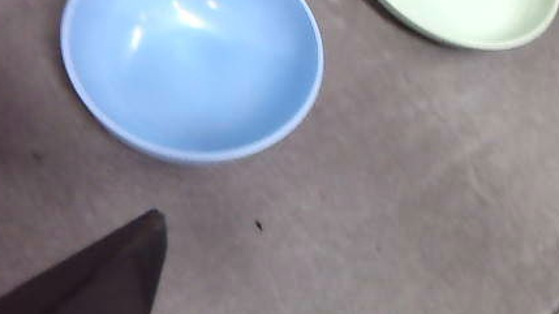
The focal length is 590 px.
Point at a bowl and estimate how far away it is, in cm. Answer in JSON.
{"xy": [193, 44], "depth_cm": 36.8}
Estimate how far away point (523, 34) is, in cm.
47.2
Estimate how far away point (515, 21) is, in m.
0.489
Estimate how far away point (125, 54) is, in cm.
34.5
